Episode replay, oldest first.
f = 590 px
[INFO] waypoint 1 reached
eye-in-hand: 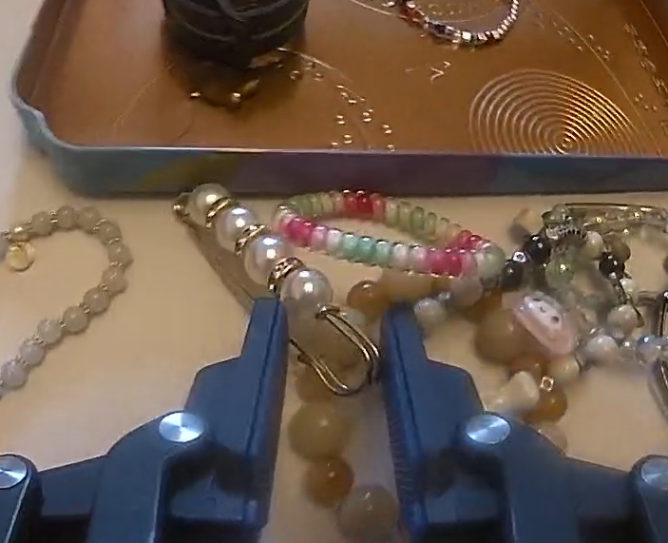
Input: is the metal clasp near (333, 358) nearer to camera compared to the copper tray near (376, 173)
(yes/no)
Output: yes
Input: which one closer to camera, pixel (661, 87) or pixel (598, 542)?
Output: pixel (598, 542)
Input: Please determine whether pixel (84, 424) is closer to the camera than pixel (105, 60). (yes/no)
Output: yes
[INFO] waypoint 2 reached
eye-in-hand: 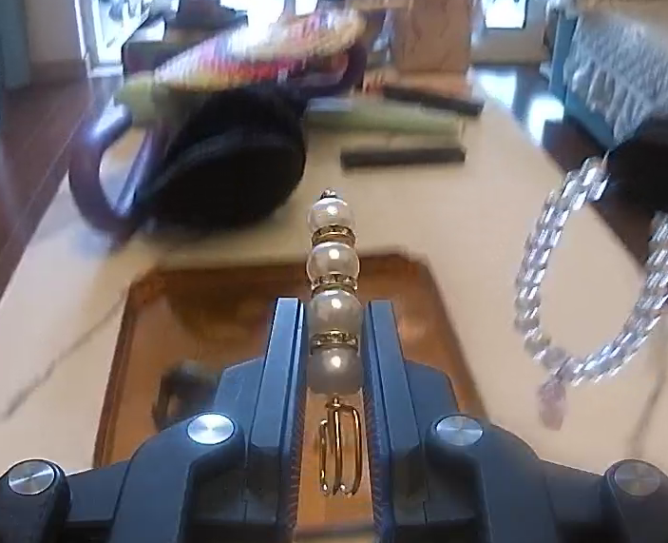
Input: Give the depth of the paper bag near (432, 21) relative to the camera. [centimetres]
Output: around 85.1 centimeters
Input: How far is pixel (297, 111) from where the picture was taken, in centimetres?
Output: around 65.7 centimeters
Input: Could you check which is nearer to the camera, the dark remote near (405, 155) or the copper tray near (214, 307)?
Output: the copper tray
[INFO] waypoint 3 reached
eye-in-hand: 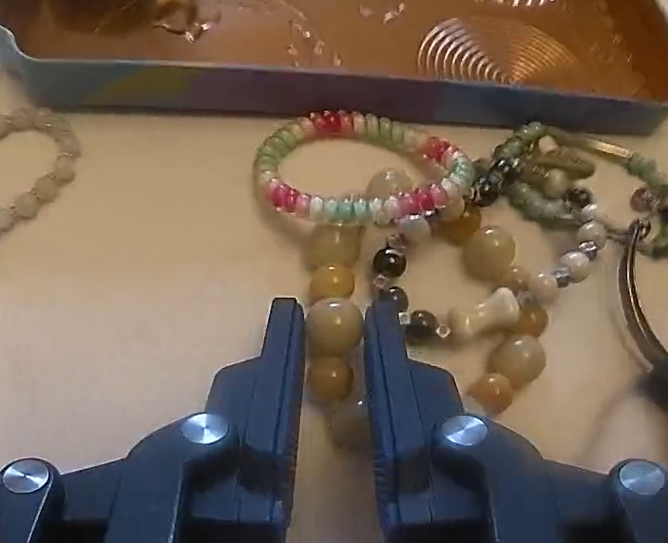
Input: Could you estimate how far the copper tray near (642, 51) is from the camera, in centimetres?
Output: around 20.2 centimeters
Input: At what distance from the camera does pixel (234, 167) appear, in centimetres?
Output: around 15.6 centimeters
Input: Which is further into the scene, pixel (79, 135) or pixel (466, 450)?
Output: pixel (79, 135)
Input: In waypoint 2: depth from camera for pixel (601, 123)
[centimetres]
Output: around 143.7 centimeters
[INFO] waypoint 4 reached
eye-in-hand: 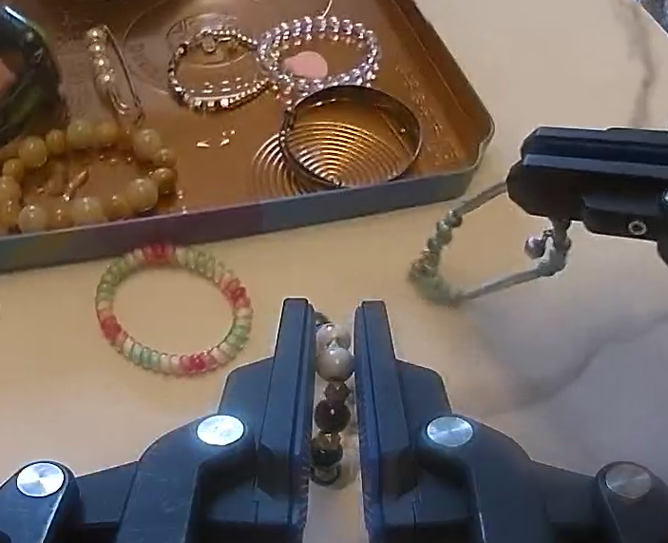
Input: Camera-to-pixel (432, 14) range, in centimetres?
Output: around 31.9 centimeters
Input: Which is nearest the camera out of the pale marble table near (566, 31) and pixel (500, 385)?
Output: pixel (500, 385)
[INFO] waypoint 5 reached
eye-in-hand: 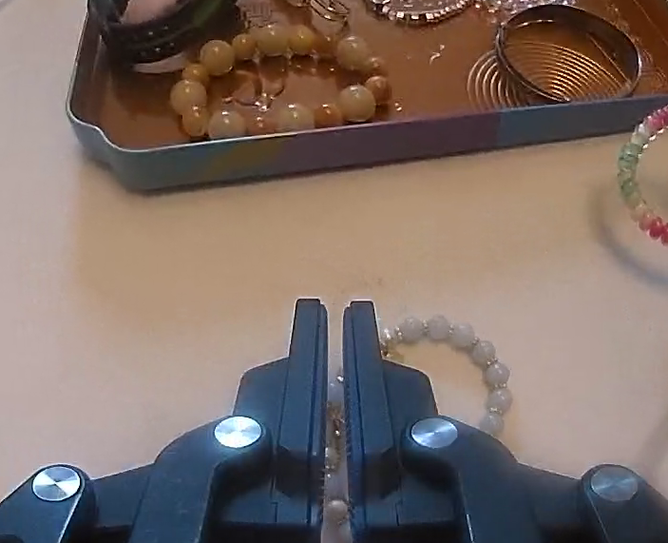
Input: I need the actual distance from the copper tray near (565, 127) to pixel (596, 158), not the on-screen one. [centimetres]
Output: around 1.7 centimeters
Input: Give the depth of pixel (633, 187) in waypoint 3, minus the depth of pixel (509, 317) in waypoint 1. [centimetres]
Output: 3.5 centimeters
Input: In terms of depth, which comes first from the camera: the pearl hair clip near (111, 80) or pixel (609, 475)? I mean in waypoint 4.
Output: pixel (609, 475)
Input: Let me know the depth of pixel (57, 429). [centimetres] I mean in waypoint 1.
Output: around 12.5 centimeters
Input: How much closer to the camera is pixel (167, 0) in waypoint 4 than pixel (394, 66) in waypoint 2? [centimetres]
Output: 62.3 centimeters
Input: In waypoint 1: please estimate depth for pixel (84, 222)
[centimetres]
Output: around 14.8 centimeters
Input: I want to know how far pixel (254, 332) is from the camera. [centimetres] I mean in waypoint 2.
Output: around 45.4 centimeters
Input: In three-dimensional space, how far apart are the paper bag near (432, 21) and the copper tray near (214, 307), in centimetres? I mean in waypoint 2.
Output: around 61.9 centimeters
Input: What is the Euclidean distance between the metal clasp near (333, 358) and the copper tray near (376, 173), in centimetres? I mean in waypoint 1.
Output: around 5.2 centimeters
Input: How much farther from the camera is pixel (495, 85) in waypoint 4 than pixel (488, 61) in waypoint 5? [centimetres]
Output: 7.8 centimeters
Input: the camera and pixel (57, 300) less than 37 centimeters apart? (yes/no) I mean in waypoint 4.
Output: yes
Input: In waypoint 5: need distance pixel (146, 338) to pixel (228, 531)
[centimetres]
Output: around 9.3 centimeters
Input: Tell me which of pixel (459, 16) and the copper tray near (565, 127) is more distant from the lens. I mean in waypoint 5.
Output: pixel (459, 16)
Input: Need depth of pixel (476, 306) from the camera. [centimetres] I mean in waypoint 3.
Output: around 14.5 centimeters
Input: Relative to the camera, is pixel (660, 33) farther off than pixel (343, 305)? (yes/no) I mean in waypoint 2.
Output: yes
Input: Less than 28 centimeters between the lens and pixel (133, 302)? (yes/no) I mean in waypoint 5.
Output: yes
